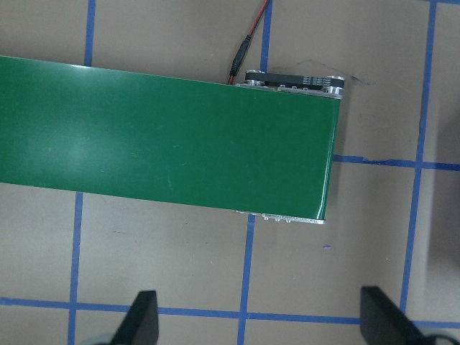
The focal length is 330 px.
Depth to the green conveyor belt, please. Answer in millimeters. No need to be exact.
396 millimeters.
